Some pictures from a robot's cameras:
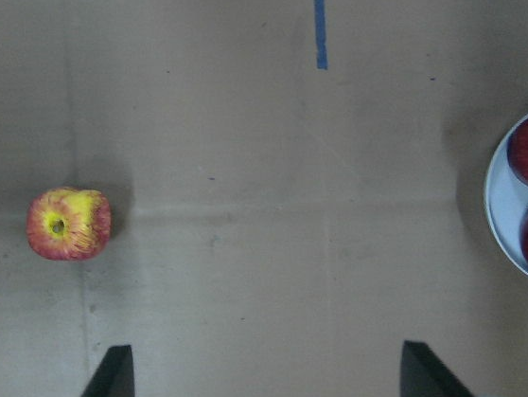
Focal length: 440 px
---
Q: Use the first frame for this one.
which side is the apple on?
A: left
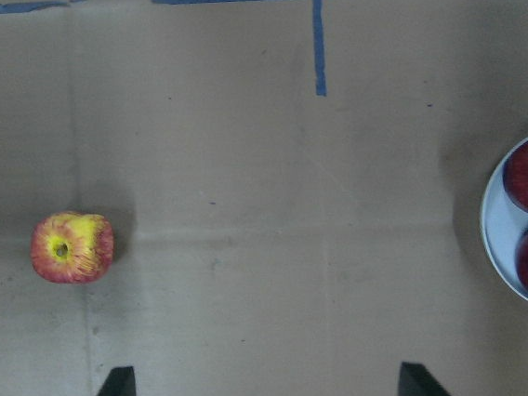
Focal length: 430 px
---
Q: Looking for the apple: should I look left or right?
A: left
